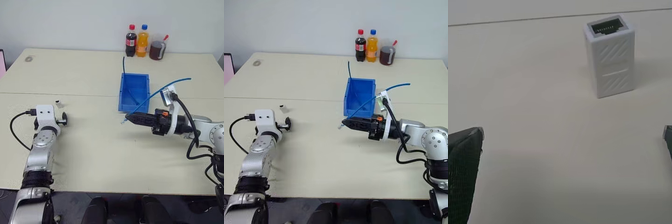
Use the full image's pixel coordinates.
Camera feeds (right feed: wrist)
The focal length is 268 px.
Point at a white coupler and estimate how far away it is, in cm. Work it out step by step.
Position in the image: (611, 55)
Endpoints: (606, 17), (621, 92)
Apparent span = √((621 − 606)² + (92 − 17)²) = 76 px
Real span ≈ 4.1 cm
Depth = focal length × real span / apparent span = 268 × 4.1 / 76 = 14.5 cm
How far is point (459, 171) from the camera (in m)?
0.07
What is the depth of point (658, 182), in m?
0.10
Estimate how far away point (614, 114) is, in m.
0.14
